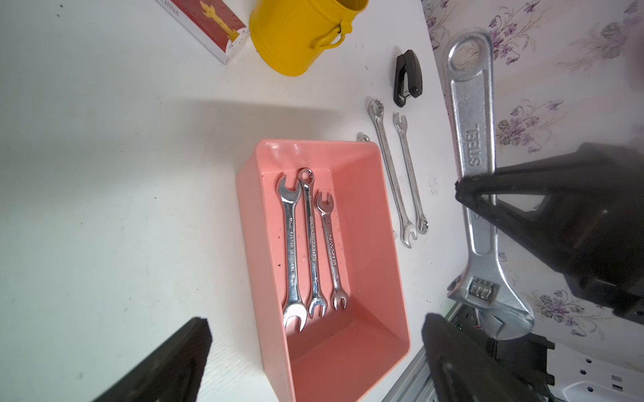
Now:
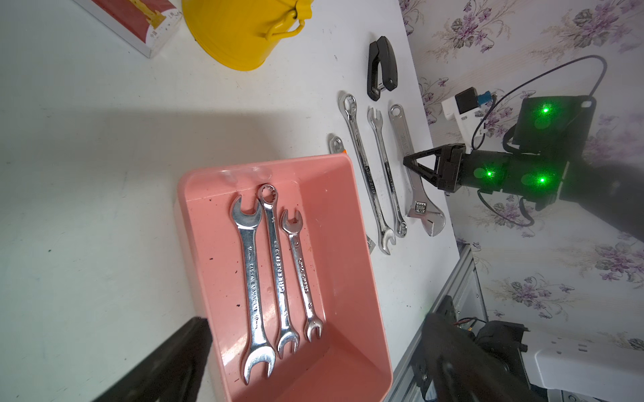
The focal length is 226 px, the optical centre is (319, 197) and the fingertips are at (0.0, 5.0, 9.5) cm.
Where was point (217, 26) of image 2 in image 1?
[276, 40]
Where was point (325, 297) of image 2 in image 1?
[350, 275]
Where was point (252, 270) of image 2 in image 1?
[292, 237]
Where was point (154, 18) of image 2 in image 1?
[232, 35]
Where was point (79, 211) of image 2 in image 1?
[175, 172]
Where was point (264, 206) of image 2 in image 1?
[303, 186]
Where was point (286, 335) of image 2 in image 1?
[317, 299]
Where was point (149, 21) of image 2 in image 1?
[228, 36]
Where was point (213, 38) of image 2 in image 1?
[272, 49]
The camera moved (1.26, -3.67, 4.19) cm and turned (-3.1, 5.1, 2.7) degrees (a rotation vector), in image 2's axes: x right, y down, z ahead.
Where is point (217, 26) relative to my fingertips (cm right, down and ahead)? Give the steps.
Match in image 1: (276, 40)
Lens distortion: small, but non-square pixels can throw off triangulation
Depth by eye: about 20.3 cm
Right of the camera: about -9.2 cm
Down from the camera: about -14.5 cm
Offset = (right, down, depth) - fingertips = (-9.2, -14.5, 20.3) - (0.0, 5.0, 9.5) = (-9.2, -19.5, 10.8) cm
Would closing now pinch that exact spot? no
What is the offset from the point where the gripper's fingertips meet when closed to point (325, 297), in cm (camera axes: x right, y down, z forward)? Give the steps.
Match in image 1: (350, 275)
Lens distortion: small
With the camera's turn undone = (350, 275) rotated by (3.1, -5.1, -2.7) degrees = (333, 260)
Disparity in y = 260 - 297 = -37 px
Pixels from centre = 260 - 197 = 63 px
Depth = (focal length * move down - pixels from centre * move ahead) / disparity = (226 * (-3.67) - 63 * 4.19) / (-37) = (-829.42 - 263.97) / (-37) = -1093.39 / (-37) = 29.6 cm
Right of the camera: about 0.8 cm
Down from the camera: about 12.2 cm
Offset = (right, down, depth) - fingertips = (0.8, 12.2, 29.6) - (0.0, 5.0, 9.5) = (0.8, 7.2, 20.1) cm
Would closing now pinch that exact spot? no
